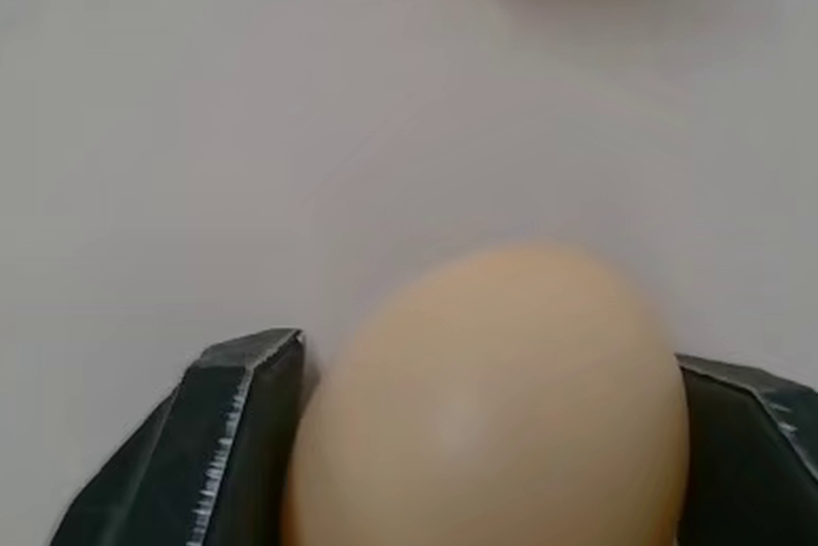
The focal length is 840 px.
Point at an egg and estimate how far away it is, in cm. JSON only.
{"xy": [487, 485], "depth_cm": 7.2}
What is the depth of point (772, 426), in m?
0.073
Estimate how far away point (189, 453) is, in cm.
6.8
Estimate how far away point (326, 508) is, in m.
0.077
